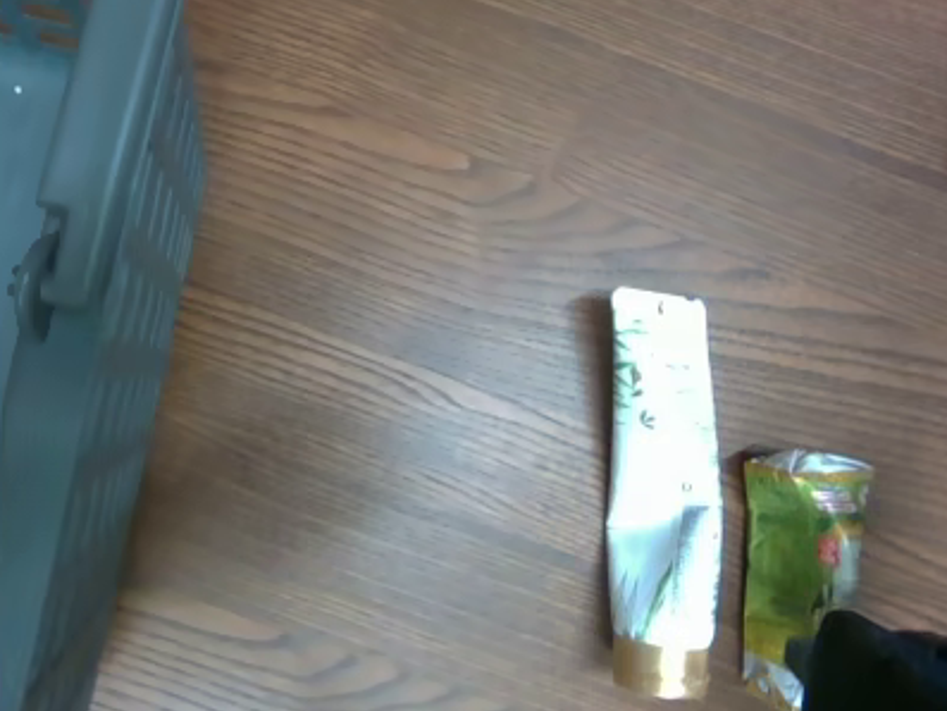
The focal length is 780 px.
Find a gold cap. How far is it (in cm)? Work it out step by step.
Pixel: (657, 671)
Edges: (613, 662), (707, 678)
Apparent size = sqrt((707 - 613)^2 + (678 - 662)^2) = 95 px
True size ≈ 4.7 cm
Distance = focal length * true size / apparent size = 780 * 4.7 / 95 = 38.6 cm
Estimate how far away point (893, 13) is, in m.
0.460
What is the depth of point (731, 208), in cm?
44.9
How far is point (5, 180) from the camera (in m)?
0.407
